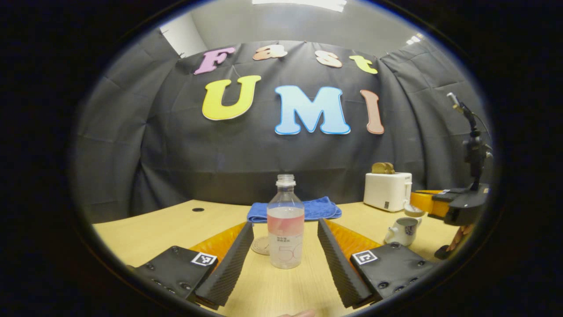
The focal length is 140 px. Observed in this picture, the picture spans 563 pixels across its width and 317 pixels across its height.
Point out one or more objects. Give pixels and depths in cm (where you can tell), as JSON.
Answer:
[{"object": "small white teapot", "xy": [401, 230]}, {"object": "clear uncapped water bottle", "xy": [286, 206]}, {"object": "black stand", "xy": [475, 149]}, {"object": "round coaster", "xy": [261, 245], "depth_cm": 28.4}, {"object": "white toaster", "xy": [388, 190], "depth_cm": 43.4}, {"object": "table", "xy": [166, 229]}]

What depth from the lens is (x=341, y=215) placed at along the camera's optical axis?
0.473 metres

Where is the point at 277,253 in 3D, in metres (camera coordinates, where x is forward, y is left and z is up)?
(0.195, 0.009, -0.182)

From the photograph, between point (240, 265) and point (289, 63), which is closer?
point (240, 265)

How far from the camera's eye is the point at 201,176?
66.7 cm

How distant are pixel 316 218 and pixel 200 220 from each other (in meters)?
0.431

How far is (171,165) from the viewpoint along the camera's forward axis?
0.670 meters

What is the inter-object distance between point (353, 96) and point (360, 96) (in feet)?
0.175

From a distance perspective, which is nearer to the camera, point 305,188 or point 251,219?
point 251,219

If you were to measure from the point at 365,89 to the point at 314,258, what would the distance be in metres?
0.986

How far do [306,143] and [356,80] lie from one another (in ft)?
2.015

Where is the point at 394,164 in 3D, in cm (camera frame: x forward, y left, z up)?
(65.3, -68.2, -2.3)

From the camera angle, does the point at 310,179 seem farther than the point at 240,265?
Yes

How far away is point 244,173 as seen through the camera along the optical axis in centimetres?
65.8

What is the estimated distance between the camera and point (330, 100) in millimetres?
649

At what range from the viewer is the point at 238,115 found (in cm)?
66.5

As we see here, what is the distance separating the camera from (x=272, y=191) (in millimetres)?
656

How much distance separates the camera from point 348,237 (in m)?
0.097
